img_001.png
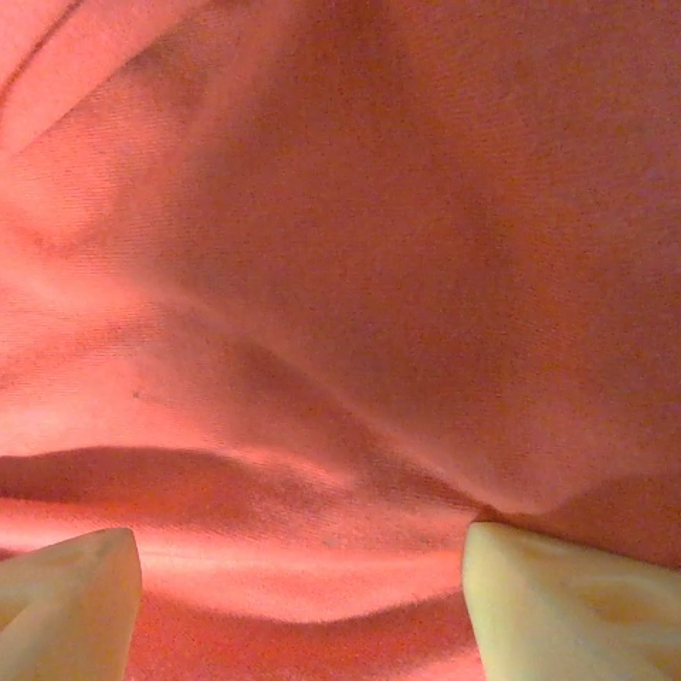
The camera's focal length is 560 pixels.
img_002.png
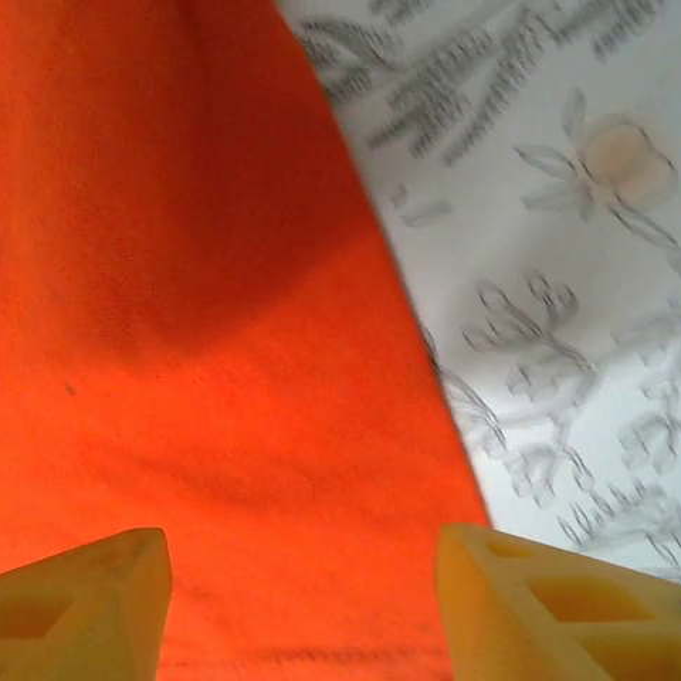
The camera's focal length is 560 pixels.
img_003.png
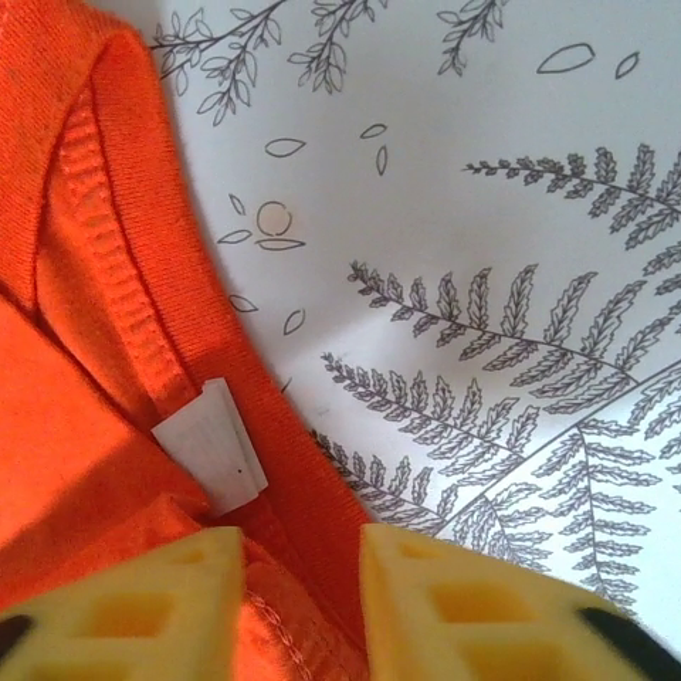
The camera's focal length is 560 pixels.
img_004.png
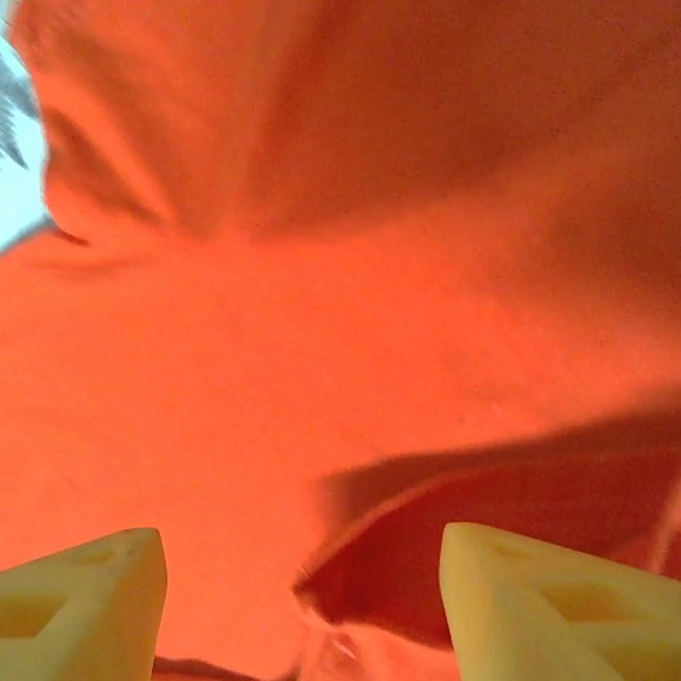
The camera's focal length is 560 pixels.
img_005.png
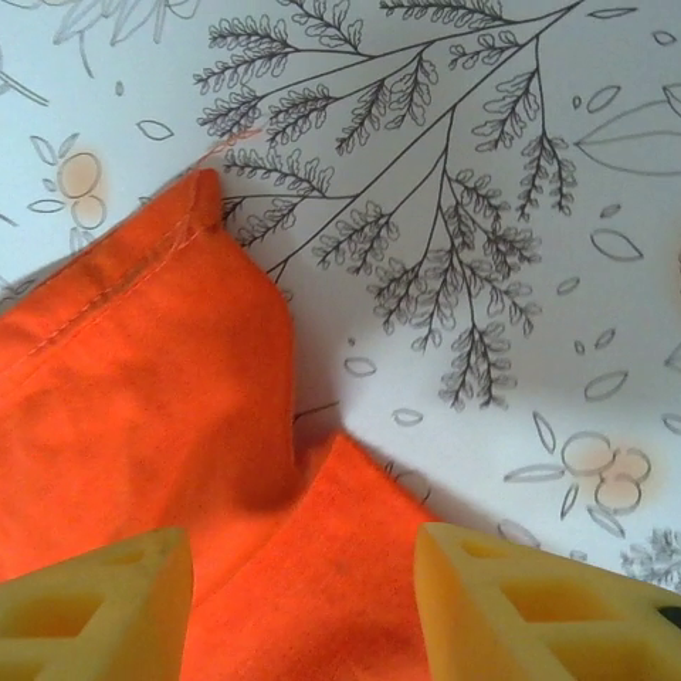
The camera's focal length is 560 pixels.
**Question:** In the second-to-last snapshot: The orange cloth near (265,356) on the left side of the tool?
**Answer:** Yes

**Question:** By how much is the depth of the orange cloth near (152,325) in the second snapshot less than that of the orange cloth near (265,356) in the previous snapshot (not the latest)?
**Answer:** 5.0 centimetres

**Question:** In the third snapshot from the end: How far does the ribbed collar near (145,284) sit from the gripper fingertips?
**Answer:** Approx. 6.5 centimetres

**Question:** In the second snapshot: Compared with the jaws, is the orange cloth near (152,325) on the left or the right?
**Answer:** Left

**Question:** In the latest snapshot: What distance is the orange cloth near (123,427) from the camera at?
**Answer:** Approx. 14.2 centimetres

